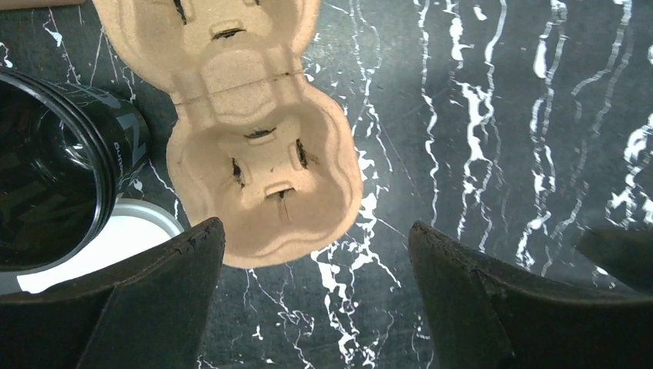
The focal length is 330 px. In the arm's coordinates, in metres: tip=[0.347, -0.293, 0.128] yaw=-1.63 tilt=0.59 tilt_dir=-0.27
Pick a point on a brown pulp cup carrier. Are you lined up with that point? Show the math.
Brown pulp cup carrier: pixel (264, 169)
Where the gripper would land: (299, 174)
Error right in the image ~ -0.024 m
Error up in the image ~ 0.005 m
Image right, in the arm's axes = (cos(yaw), sin(yaw)) = (cos(-1.63), sin(-1.63)) = (-0.059, -0.998)
Image up, in the arm's axes = (-sin(yaw), cos(yaw)) = (0.998, -0.059)
Move = error right * image right + error up * image up = -0.024 * (-0.059, -0.998) + 0.005 * (0.998, -0.059) = (0.006, 0.024) m
Goal = tip + move = (0.347, -0.293) + (0.006, 0.024) = (0.353, -0.269) m
Distance to move = sqrt(0.006**2 + 0.024**2) = 0.025 m
Lined up (within 0.02 m)? 0.025 >= 0.02, so no
